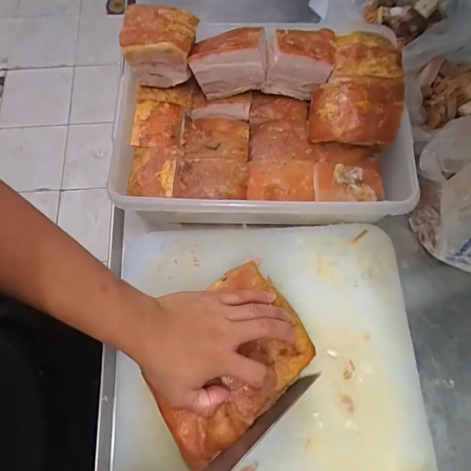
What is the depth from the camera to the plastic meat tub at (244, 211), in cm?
47.9
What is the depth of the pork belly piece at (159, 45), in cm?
48.8
